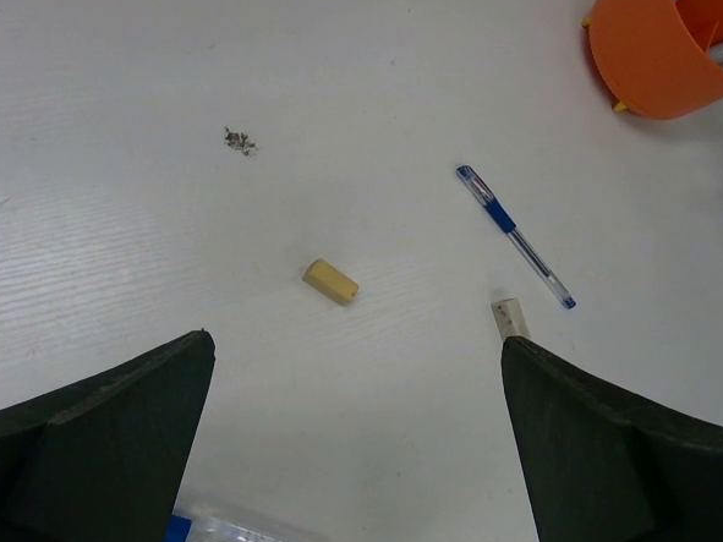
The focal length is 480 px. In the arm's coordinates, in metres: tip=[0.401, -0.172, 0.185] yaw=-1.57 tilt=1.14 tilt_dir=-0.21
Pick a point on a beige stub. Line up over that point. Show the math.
Beige stub: pixel (321, 275)
Going straight down, the gripper lands at: (256, 368)
Offset right in the picture ≈ 0.032 m
Offset up in the picture ≈ 0.057 m
Picture right, in the arm's axes = (cos(yaw), sin(yaw)) = (cos(-1.57), sin(-1.57)) = (0.001, -1.000)
Picture up, in the arm's axes = (-sin(yaw), cos(yaw)) = (1.000, 0.001)
Move = offset right · picture right + offset up · picture up = 0.032 · (0.001, -1.000) + 0.057 · (1.000, 0.001) = (0.057, -0.032) m
Target = tip + move = (0.401, -0.172) + (0.057, -0.032) = (0.458, -0.204) m
Distance to move = √(0.057² + (-0.032)²) = 0.065 m
Lined up already (within 0.02 m)? 0.065 ≥ 0.02, so no
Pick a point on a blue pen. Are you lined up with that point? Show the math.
Blue pen: pixel (470, 178)
Going straight down, the gripper lands at: (256, 368)
Offset right in the picture ≈ 0.153 m
Offset up in the picture ≈ 0.149 m
Picture right, in the arm's axes = (cos(yaw), sin(yaw)) = (cos(-1.57), sin(-1.57)) = (0.001, -1.000)
Picture up, in the arm's axes = (-sin(yaw), cos(yaw)) = (1.000, 0.001)
Move = offset right · picture right + offset up · picture up = 0.153 · (0.001, -1.000) + 0.149 · (1.000, 0.001) = (0.149, -0.153) m
Target = tip + move = (0.401, -0.172) + (0.149, -0.153) = (0.550, -0.325) m
Distance to move = √(0.149² + (-0.153)²) = 0.214 m
Lined up (within 0.02 m)? 0.214 ≥ 0.02, so no
